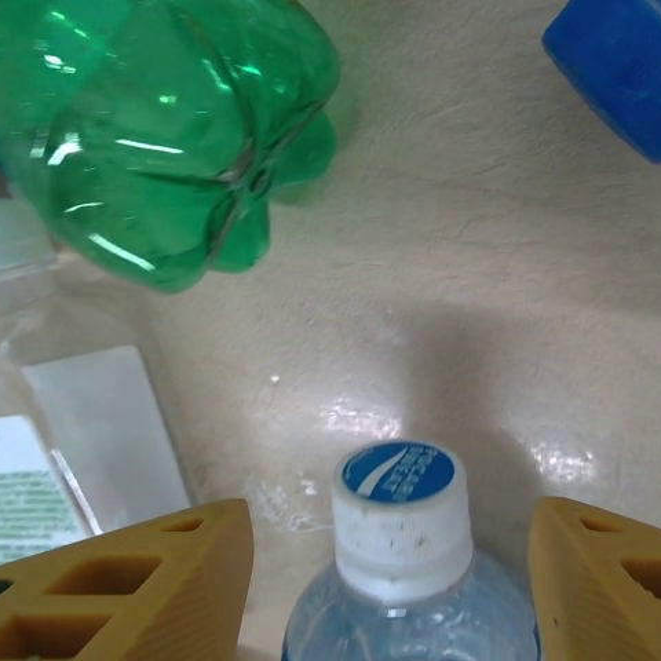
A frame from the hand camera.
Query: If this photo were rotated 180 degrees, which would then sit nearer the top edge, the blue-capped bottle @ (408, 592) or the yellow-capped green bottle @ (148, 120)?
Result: the blue-capped bottle
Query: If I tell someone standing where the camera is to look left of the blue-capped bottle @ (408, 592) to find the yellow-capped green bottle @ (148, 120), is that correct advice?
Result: yes
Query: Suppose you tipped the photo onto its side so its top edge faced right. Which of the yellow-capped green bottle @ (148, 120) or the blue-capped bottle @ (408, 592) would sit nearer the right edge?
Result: the yellow-capped green bottle
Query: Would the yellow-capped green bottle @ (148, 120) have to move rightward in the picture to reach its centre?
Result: yes
